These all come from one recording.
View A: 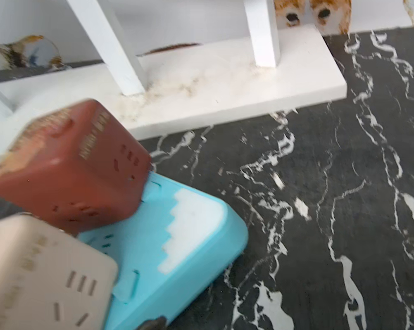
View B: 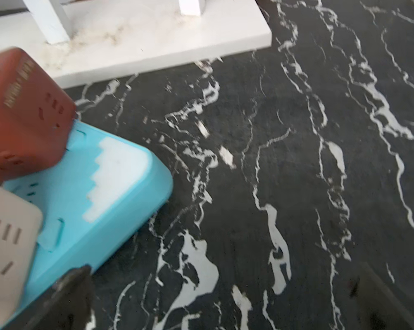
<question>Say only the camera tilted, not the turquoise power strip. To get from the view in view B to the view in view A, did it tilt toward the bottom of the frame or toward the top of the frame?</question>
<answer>Toward the top of the frame</answer>
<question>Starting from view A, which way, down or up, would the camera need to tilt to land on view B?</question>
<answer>Down</answer>
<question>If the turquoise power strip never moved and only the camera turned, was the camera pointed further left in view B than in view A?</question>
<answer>No</answer>
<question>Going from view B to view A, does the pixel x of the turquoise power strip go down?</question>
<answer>No</answer>
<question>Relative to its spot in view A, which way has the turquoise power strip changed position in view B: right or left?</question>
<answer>Left</answer>
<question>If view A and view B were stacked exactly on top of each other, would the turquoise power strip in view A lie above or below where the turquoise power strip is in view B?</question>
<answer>Below</answer>
